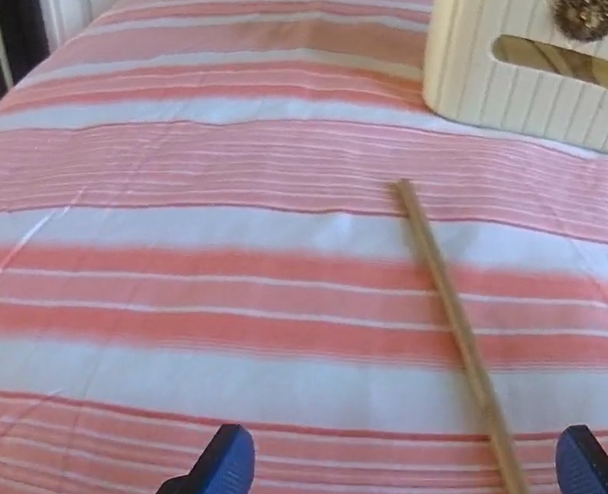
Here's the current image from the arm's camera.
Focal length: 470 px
Give an estimate of the distance between the chopstick at column 483, row 405 and the point at column 170, row 112. Answer: It's about 25.9 cm.
Which is nearer to the camera, would you say: the chopstick at column 483, row 405 or the point at column 223, row 217? Answer: The chopstick at column 483, row 405 is closer to the camera.
Please report the distance between the lens and the point at column 605, row 271. Answer: It's roughly 19.5 cm from the lens.
Given 59 cm, is the point at column 343, row 101 nearer the camera than that? Answer: Yes.
